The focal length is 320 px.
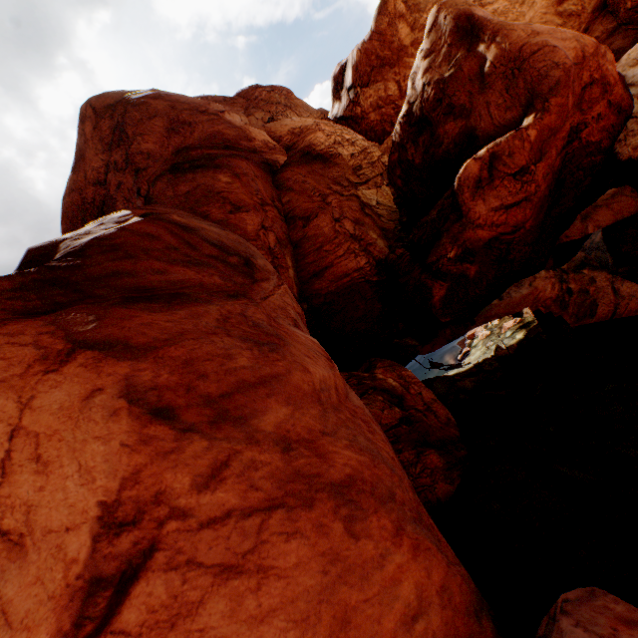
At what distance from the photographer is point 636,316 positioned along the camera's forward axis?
1517 centimetres

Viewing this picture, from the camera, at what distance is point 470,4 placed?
535 inches

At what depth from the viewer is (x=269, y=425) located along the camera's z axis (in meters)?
7.01

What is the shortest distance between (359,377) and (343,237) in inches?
336

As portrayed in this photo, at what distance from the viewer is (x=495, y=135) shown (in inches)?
529

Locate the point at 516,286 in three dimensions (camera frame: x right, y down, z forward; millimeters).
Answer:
(11117, -1820, 17922)

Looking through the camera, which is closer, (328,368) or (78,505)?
(78,505)

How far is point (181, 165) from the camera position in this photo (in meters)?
18.2

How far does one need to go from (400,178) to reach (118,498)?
794 inches

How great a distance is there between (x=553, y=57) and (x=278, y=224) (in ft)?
45.1

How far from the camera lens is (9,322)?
23.4ft

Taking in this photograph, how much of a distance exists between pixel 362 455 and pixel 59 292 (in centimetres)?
877

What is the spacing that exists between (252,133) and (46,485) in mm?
22176

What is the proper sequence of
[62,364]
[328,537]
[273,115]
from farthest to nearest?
[273,115] → [62,364] → [328,537]

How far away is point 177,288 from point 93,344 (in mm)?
3010

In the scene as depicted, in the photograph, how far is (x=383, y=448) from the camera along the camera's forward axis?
27.0 feet

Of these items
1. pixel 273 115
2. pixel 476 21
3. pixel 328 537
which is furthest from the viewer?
pixel 273 115

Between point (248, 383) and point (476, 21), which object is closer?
point (248, 383)

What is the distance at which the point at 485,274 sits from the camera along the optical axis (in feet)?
50.6

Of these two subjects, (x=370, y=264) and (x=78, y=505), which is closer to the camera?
(x=78, y=505)

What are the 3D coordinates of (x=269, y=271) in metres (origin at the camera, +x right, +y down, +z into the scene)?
(-1.99, -1.91, 12.89)

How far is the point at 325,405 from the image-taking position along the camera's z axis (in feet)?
27.3

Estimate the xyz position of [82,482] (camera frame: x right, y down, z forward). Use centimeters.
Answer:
(-407, 282, 548)
